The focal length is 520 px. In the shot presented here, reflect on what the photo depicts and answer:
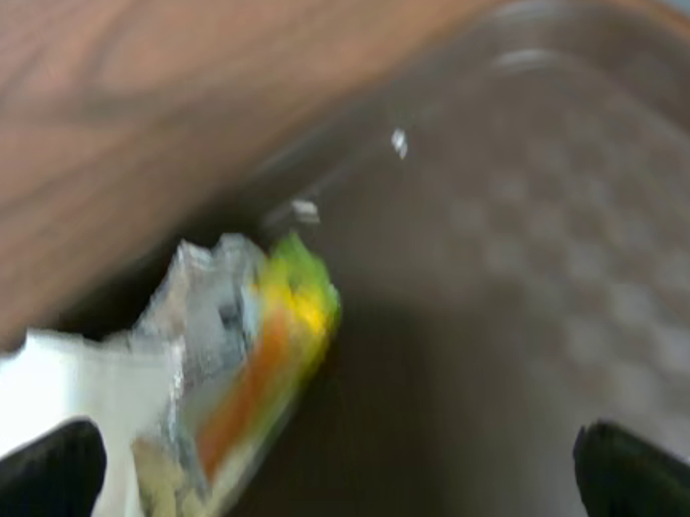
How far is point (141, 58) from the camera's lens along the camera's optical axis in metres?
0.219

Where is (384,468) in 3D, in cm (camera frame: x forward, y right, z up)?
(14.4, 1.1, -5.9)

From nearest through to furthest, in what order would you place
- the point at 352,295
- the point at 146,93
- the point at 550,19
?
the point at 352,295, the point at 550,19, the point at 146,93

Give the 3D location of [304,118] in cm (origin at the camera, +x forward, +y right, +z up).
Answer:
(19.6, -1.5, 5.3)

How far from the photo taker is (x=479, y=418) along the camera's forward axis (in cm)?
14.5

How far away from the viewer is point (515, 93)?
18.3cm

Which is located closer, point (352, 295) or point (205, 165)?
point (352, 295)

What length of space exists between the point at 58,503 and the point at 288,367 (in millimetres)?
61

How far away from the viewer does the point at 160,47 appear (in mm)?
220

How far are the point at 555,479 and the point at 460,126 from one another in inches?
4.52

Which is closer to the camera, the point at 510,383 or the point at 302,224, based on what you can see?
the point at 510,383

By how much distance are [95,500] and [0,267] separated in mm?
134

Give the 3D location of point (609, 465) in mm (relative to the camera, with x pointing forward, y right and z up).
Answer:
(86, 44, -35)

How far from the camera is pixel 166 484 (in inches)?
5.09

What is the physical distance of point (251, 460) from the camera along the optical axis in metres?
0.146

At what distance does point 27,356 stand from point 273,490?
7.6cm

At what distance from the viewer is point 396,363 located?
0.506 ft

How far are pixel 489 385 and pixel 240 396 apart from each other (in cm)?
7.2

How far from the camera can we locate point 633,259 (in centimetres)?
15.6

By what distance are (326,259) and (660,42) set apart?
13.9cm

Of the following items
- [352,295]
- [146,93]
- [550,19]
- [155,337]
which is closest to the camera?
[155,337]

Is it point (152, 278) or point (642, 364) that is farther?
point (152, 278)

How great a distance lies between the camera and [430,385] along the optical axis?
0.150m
